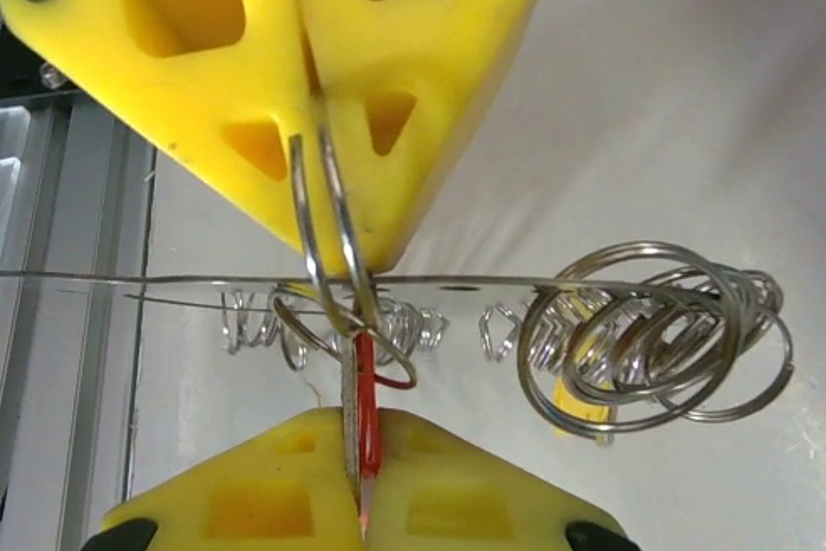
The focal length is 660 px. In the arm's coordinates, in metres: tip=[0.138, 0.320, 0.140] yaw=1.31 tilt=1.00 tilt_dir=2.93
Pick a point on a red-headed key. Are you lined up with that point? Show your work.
Red-headed key: pixel (363, 417)
Where the gripper would land if it went straight down: (392, 526)
Offset right in the picture ~ 0.001 m
Offset up in the picture ~ -0.001 m
Picture right, in the arm's axes = (cos(yaw), sin(yaw)) = (cos(1.31), sin(1.31)) = (0.258, 0.966)
Picture up, in the arm's axes = (-sin(yaw), cos(yaw)) = (-0.966, 0.258)
Move = offset right * picture right + offset up * picture up = 0.001 * (0.258, 0.966) + (-0.001) * (-0.966, 0.258) = (0.001, 0.001) m
Goal = tip + move = (0.138, 0.320) + (0.001, 0.001) = (0.139, 0.321) m
Distance to move = sqrt(0.001**2 + 0.001**2) = 0.001 m
Lined up (within 0.02 m)? 0.001 < 0.02, so yes
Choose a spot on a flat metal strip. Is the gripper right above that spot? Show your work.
Flat metal strip: pixel (155, 281)
Where the gripper would land if it went straight down: (392, 526)
Offset right in the picture ~ -0.090 m
Offset up in the picture ~ 0.087 m
Picture right, in the arm's axes = (cos(yaw), sin(yaw)) = (cos(1.31), sin(1.31)) = (0.258, 0.966)
Picture up, in the arm's axes = (-sin(yaw), cos(yaw)) = (-0.966, 0.258)
Move = offset right * picture right + offset up * picture up = -0.090 * (0.258, 0.966) + 0.087 * (-0.966, 0.258) = (-0.107, -0.064) m
Goal = tip + move = (0.138, 0.320) + (-0.107, -0.064) = (0.031, 0.256) m
Distance to move = sqrt((-0.107)**2 + (-0.064)**2) = 0.125 m
Lined up (within 0.02 m)? 0.125 >= 0.02, so no
